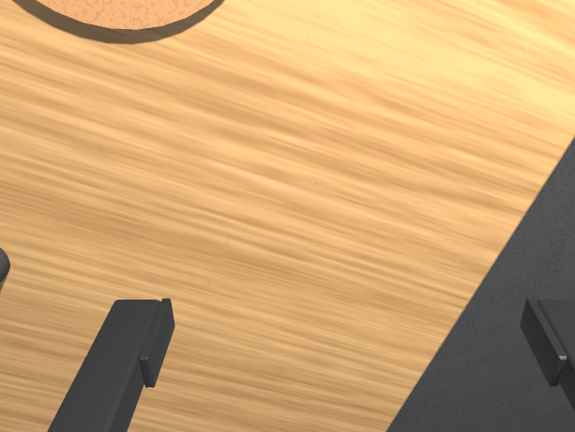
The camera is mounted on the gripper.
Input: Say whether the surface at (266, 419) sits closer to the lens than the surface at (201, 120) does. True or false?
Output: false
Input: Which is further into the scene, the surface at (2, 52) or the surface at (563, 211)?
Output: surface at (563, 211)
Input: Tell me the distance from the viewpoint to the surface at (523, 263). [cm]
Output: 124.8
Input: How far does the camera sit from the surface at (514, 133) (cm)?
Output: 20.4
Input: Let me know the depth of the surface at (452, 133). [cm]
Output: 20.5
